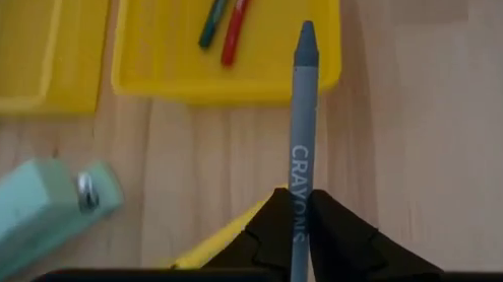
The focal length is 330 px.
> would 10 centimeters of forward travel leave the gripper short of the pale green stapler @ <18, 218>
True or false?
False.
> Which way, and how far, should the hand shift sideways to be centered on the pale green stapler @ <18, 218> in centimetres? Reply in plain English.
Maybe 13.8 centimeters left.
> Need to align with the grey-blue crayon @ <302, 139>: what's my horizontal and vertical correction in centimetres? Reply in plain English.
0.2 centimeters left and 2.4 centimeters up in the end effector's frame.
> How far are the fingers' ends from the bin @ <223, 85> in centimetres? Reply in plain English.
The gap is 7.8 centimeters.
